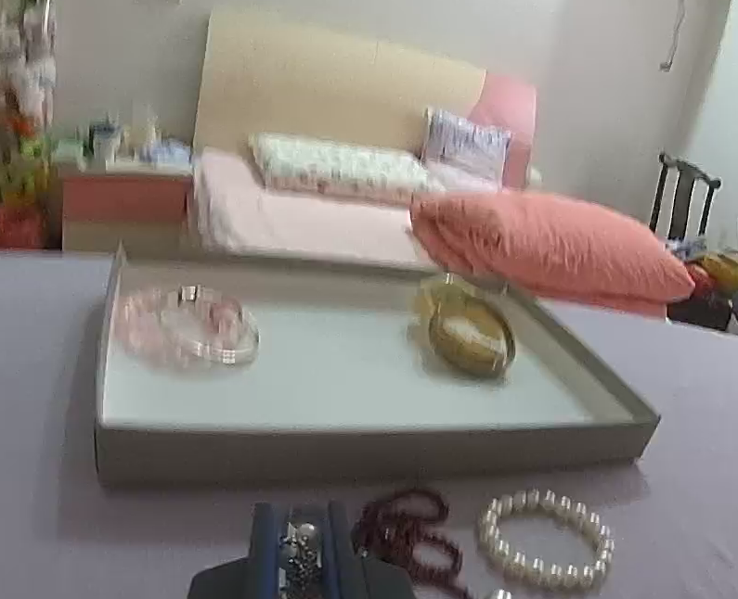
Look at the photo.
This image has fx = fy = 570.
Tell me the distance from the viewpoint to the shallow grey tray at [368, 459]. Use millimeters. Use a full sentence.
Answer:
Measured from the camera, the shallow grey tray at [368, 459] is 254mm away.
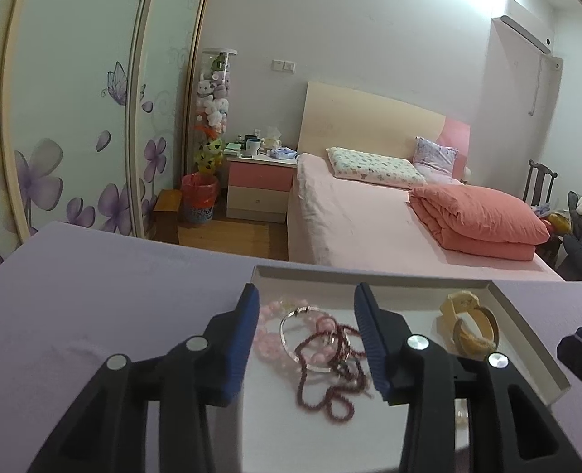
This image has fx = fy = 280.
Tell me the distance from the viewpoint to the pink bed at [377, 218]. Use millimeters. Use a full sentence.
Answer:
Measured from the camera, the pink bed at [377, 218] is 1277mm away.
